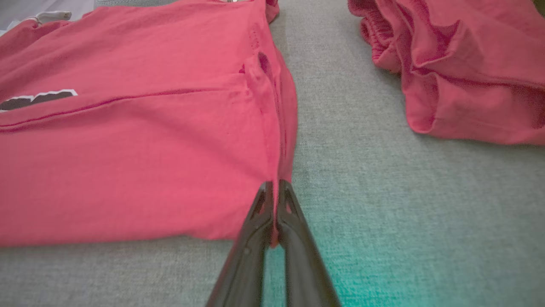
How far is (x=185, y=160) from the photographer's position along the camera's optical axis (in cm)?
11.4

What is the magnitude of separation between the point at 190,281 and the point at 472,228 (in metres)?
0.14

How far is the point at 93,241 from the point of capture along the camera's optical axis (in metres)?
0.10

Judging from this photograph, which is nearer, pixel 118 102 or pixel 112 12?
pixel 118 102

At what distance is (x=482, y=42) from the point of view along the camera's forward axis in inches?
4.06

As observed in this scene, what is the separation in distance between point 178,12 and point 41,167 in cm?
17.1

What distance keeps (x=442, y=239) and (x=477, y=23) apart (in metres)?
0.12

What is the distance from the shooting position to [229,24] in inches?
7.00

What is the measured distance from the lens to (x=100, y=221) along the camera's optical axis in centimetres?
10.0

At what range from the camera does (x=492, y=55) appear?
10.5 cm

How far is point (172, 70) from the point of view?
0.494 ft

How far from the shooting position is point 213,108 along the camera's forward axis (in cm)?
12.6

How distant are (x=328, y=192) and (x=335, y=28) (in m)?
0.16

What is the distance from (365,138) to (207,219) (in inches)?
3.81

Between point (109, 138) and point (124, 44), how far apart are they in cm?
10.4

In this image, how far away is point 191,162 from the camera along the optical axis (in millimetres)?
114

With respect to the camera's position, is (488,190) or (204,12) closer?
(488,190)

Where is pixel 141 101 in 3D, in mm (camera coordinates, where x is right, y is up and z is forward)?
(-80, 42, 127)

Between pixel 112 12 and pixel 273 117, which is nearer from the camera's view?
pixel 273 117

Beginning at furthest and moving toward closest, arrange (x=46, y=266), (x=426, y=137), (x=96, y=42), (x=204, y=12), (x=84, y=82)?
(x=204, y=12)
(x=96, y=42)
(x=84, y=82)
(x=426, y=137)
(x=46, y=266)

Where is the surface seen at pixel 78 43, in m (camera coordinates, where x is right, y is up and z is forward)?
(-0.165, 0.108, 0.168)

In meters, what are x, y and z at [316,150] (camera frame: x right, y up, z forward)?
(0.024, 0.011, 0.118)

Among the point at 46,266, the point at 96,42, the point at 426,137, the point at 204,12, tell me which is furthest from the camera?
the point at 204,12
